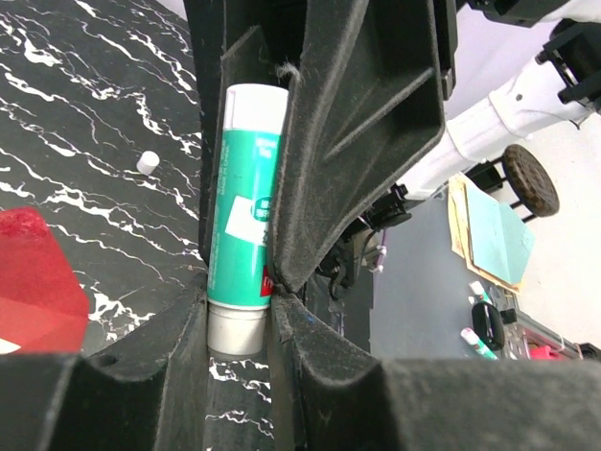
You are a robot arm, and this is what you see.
nearest to tool tip (the green glue stick at (239, 283) vs the small white cylinder at (149, 161)): the green glue stick
